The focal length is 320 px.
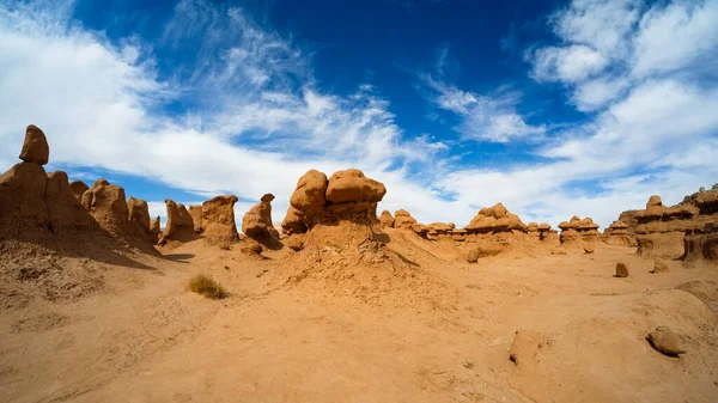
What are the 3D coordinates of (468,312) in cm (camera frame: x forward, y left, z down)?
(751, -253, 257)

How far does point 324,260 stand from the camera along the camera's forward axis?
816 centimetres

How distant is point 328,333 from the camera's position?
5422 mm

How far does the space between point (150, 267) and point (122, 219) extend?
2.97 meters

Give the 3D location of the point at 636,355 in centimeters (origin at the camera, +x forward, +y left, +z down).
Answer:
(475, -405, 226)

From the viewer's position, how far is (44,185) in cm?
924

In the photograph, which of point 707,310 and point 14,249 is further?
point 14,249

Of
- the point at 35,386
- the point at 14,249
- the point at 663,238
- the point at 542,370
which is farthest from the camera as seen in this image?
the point at 663,238

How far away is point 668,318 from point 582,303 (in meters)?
1.96

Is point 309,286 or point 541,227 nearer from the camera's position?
point 309,286

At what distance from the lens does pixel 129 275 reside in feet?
29.0

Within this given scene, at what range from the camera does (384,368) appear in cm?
430

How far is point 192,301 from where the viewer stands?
24.0 feet

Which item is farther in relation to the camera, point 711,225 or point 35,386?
point 711,225

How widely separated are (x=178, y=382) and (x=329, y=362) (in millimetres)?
1775

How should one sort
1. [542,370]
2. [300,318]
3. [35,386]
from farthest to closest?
[300,318] > [542,370] > [35,386]

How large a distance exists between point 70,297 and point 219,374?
4989mm

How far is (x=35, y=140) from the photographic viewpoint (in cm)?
903

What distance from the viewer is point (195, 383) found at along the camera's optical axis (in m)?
3.69

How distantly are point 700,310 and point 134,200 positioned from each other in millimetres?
18490

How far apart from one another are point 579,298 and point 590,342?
154 inches

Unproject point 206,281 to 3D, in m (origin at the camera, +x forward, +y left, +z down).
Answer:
(7.97, 3.74, 1.97)

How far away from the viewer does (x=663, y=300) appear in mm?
6344
